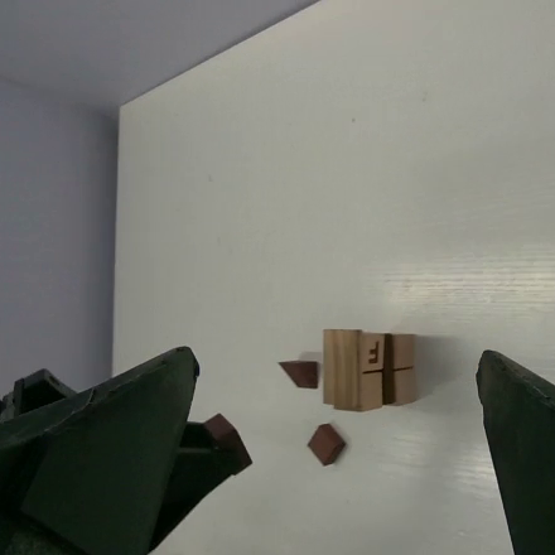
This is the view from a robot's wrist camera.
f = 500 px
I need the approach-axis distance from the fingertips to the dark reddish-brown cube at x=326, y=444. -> Around 122 mm to go.
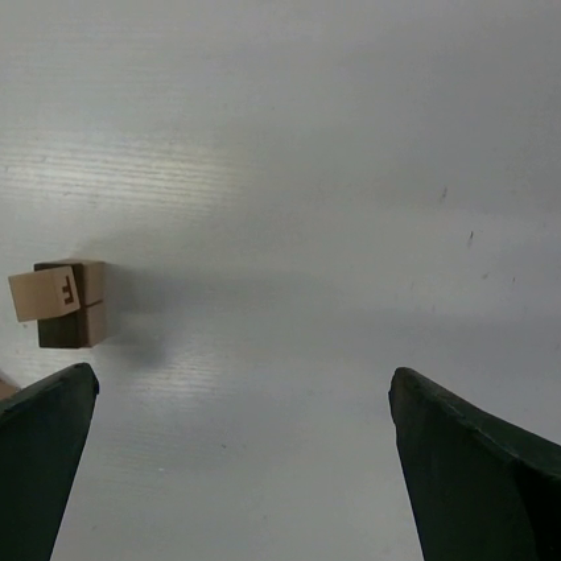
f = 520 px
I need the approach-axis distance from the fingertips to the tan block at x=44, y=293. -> Around 134 mm to go.
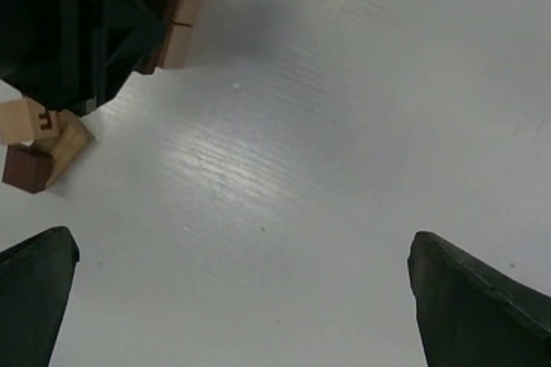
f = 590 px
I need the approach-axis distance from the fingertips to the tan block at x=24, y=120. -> Around 204 mm to go.
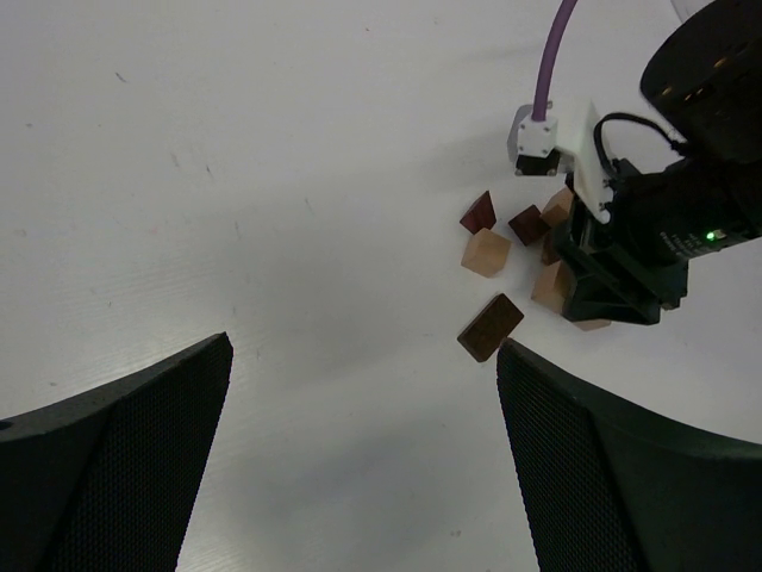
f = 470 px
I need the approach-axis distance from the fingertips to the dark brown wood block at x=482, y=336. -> Around 146 mm to go.
